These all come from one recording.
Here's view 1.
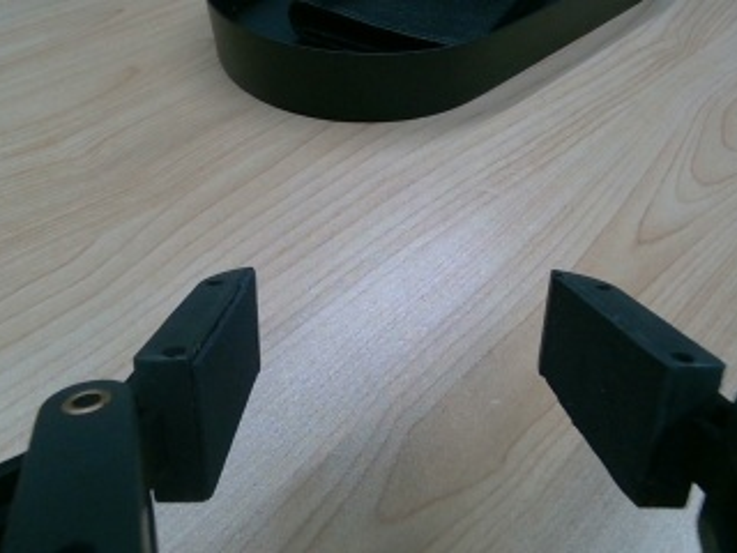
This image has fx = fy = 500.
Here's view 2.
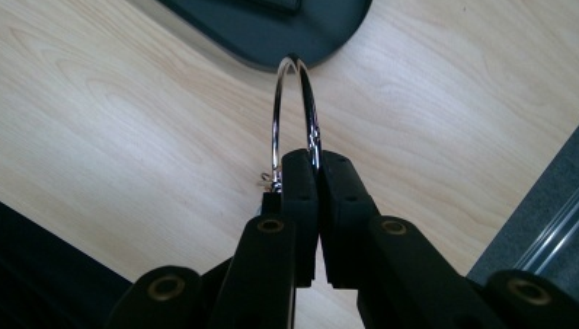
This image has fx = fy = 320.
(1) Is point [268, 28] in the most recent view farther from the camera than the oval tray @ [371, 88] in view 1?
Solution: Yep
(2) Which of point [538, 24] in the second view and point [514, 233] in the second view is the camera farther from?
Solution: Point [514, 233] in the second view
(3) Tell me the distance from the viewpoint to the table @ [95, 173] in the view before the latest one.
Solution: ~191 millimeters
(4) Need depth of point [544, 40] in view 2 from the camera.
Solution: ~293 millimeters
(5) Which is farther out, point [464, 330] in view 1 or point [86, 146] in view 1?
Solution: Point [86, 146] in view 1
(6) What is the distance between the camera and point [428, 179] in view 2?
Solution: ~302 millimeters
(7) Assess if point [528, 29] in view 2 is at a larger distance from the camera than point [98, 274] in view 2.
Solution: Nope
